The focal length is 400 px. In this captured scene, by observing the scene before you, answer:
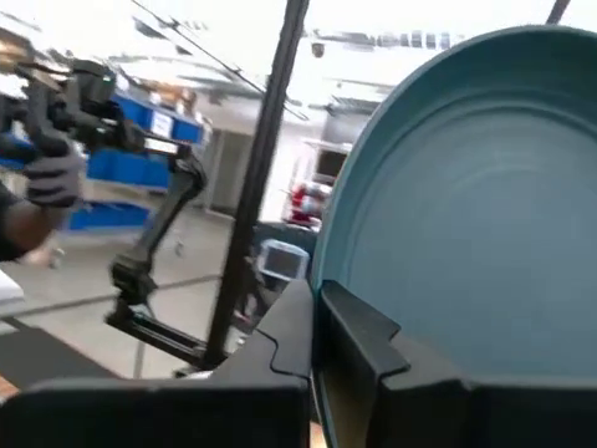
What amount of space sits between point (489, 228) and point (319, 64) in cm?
478.0

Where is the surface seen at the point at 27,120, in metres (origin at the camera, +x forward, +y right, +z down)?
(0.446, -0.315, -0.121)

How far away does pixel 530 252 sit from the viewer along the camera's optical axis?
0.494ft

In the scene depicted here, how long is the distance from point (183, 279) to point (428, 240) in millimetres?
4047

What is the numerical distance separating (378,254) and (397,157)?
34mm

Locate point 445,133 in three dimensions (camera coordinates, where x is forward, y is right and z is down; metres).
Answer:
(0.147, 0.052, -0.032)

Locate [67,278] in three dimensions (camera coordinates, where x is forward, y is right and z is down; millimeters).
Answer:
(3400, -2031, 476)

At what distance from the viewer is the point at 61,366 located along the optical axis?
202.9 centimetres

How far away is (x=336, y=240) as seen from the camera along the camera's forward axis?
12.6cm

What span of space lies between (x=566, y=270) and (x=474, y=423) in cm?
14.3

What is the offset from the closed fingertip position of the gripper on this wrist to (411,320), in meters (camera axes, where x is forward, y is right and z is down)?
(0.029, 0.034, 0.013)

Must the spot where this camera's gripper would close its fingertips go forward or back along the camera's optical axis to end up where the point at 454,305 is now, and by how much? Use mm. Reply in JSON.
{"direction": "forward", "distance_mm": 33}

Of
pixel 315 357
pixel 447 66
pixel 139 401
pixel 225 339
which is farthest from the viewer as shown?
pixel 225 339

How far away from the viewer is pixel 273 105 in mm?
683

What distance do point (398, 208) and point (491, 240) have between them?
0.037 metres

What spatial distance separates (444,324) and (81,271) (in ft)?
13.650

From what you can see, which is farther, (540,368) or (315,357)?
(540,368)

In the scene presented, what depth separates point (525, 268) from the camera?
5.89 inches

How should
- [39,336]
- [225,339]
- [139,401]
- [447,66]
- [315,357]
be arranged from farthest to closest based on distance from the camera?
[39,336] → [225,339] → [447,66] → [315,357] → [139,401]

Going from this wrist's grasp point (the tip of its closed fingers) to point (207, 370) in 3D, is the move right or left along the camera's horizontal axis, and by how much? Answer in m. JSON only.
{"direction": "left", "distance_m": 0.182}

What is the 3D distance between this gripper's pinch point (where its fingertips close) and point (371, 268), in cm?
3.4

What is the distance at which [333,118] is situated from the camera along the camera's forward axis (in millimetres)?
5279

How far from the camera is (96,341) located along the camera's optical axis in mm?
2427

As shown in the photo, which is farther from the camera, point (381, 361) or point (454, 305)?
point (454, 305)

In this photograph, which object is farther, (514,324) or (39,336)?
(39,336)

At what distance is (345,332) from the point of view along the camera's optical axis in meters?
0.074

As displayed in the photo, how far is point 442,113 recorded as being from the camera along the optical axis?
0.145 meters
